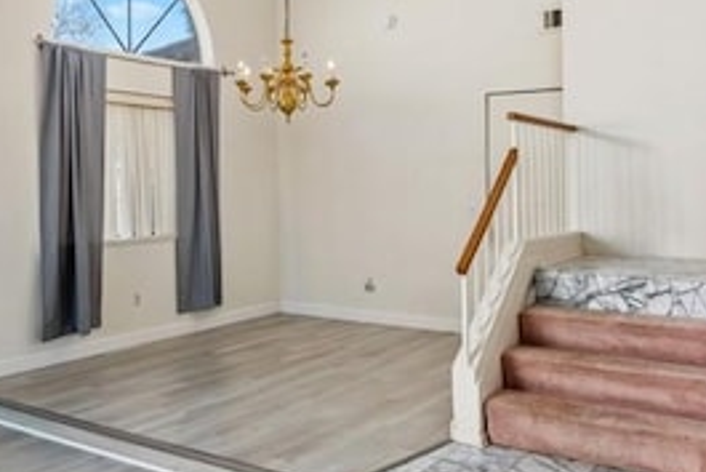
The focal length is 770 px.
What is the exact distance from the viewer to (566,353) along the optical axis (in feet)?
14.9

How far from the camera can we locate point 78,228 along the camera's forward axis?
5709mm

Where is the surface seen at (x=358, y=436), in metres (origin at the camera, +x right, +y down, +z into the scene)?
(0.01, 1.07, 4.30)

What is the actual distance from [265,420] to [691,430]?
2.20 metres

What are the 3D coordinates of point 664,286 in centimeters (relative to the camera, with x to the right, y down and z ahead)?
(176, 27, 465)

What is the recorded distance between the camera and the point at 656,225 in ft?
18.4

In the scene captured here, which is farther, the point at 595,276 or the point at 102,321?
the point at 102,321

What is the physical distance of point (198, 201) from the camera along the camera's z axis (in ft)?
22.6

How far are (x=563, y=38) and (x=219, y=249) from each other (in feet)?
11.6

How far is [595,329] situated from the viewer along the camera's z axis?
455 cm

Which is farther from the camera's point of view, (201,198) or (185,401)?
(201,198)

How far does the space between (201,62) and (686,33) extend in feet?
13.2

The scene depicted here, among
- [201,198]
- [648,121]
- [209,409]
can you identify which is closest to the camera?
[209,409]

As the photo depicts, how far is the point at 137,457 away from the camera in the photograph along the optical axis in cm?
419

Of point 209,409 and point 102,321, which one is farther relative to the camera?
point 102,321

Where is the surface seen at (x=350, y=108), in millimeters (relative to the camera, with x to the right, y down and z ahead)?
(-51, -1274, 7550)

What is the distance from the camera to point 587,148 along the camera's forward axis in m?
5.83

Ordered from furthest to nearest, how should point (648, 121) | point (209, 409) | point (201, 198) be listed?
point (201, 198) → point (648, 121) → point (209, 409)

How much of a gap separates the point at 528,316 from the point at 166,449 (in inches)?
87.8

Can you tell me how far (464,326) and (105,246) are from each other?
128 inches

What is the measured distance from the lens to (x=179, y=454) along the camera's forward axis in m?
4.01

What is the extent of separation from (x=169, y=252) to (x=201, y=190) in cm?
63

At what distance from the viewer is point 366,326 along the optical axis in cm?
736
